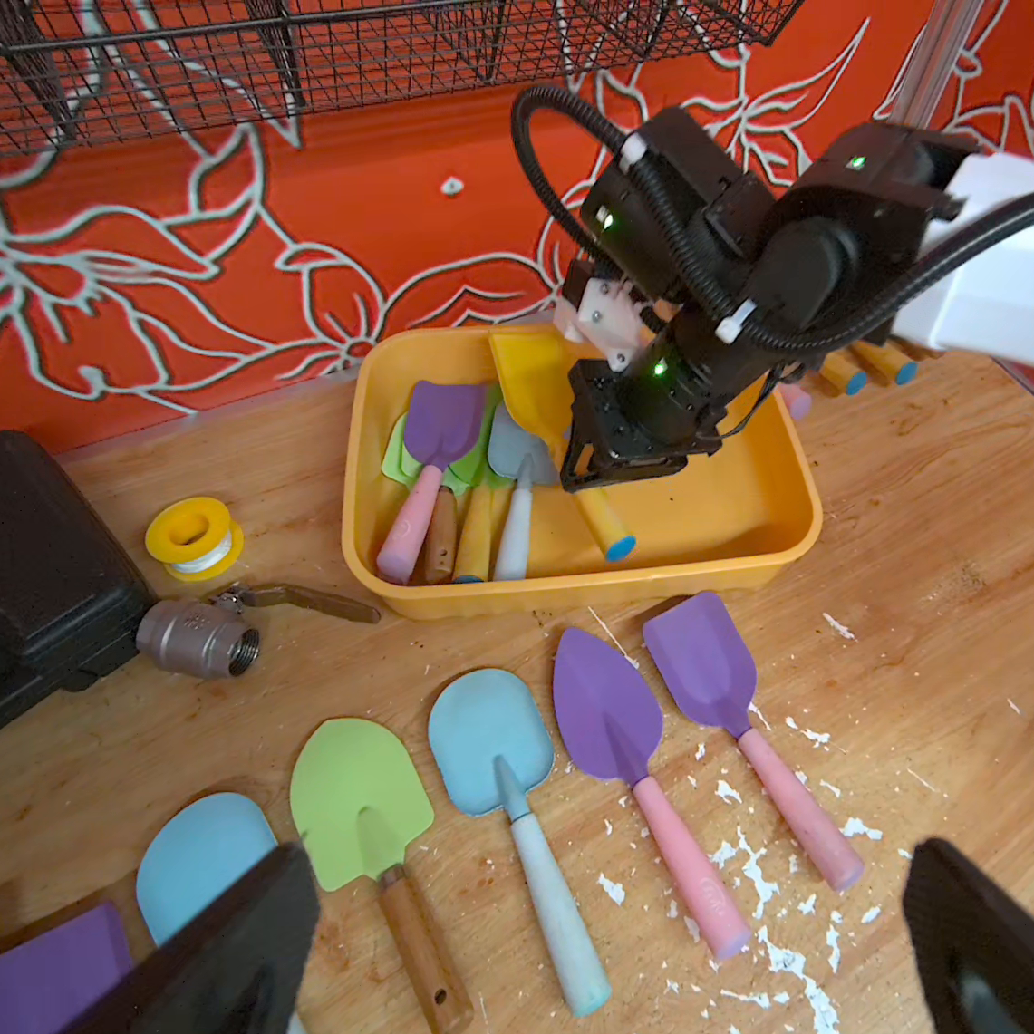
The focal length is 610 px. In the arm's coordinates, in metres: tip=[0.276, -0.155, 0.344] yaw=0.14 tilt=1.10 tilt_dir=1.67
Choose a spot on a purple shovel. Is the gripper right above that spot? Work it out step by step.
Purple shovel: at (605, 704)
Going straight down, the gripper lands at: (559, 966)
Gap right in the picture: about 0.027 m
Gap up in the picture: about 0.147 m
Picture right, in the arm's axes = (cos(yaw), sin(yaw)) = (cos(0.14), sin(0.14)) = (0.990, 0.140)
Picture up, in the arm's axes = (-sin(yaw), cos(yaw)) = (-0.140, 0.990)
Move = gap right * picture right + gap up * picture up = 0.027 * (0.990, 0.140) + 0.147 * (-0.140, 0.990) = (0.006, 0.149) m
New position = tip + move = (0.276, -0.155) + (0.006, 0.149) = (0.282, -0.006) m
Length of the move = sqrt(0.006^2 + 0.149^2) = 0.149 m
Lined up (within 0.02 m)? 0.149 >= 0.02, so no
